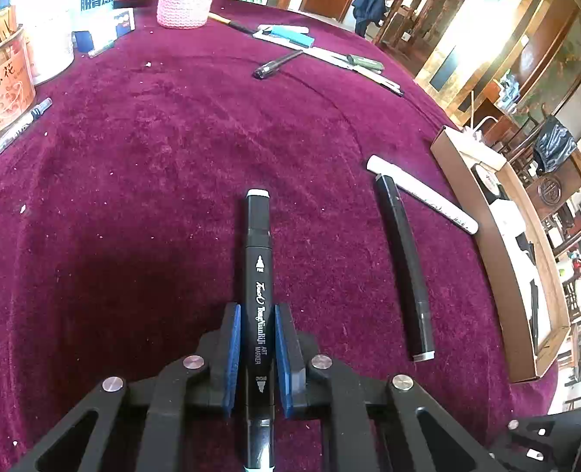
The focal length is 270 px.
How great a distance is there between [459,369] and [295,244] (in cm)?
16.4

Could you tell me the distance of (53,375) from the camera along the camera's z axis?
7.3cm

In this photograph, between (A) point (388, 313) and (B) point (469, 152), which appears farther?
(B) point (469, 152)

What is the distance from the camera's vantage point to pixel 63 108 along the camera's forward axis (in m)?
0.14

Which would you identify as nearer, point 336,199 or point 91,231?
point 91,231

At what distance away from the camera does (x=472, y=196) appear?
24.4 centimetres

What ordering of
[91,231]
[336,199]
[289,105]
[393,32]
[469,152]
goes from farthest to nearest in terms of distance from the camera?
[393,32] → [469,152] → [289,105] → [336,199] → [91,231]

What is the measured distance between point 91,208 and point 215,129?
10.6 cm

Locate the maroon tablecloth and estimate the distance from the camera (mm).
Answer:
(117, 216), 124 mm

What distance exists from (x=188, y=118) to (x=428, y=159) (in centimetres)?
27.1

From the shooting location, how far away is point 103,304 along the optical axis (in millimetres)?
101

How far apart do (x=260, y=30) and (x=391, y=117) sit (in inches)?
9.05

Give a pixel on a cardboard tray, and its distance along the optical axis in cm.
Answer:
[481,234], 23.5 cm

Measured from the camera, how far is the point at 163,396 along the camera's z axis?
58 millimetres

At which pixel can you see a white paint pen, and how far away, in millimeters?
(420, 192), 223 millimeters

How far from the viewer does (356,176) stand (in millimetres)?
212

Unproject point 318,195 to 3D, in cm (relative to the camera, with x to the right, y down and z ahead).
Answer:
(1.9, -2.8, 18.4)

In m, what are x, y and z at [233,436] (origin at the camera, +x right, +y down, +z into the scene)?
(-0.023, 0.092, 0.096)

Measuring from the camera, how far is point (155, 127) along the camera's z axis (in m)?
0.16

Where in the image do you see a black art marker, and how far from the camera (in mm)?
(258, 285), 121 mm

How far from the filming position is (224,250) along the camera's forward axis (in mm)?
139
